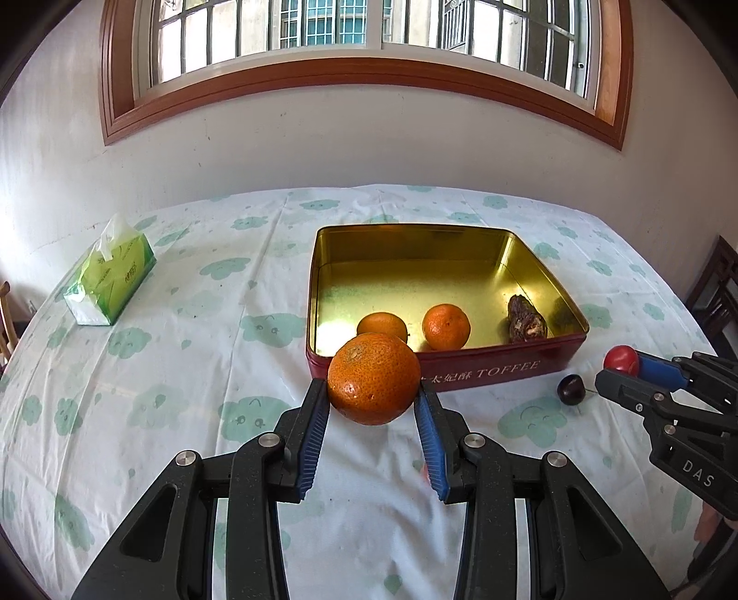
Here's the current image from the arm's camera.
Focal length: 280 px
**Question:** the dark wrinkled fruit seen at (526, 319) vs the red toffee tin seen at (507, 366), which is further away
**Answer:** dark wrinkled fruit

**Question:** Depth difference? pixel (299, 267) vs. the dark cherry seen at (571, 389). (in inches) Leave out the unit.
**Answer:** 5.3

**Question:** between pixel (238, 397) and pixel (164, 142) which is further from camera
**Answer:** pixel (164, 142)

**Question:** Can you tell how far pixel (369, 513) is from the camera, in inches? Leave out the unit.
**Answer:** 5.7

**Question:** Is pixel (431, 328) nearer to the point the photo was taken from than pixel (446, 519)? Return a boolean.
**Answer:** False

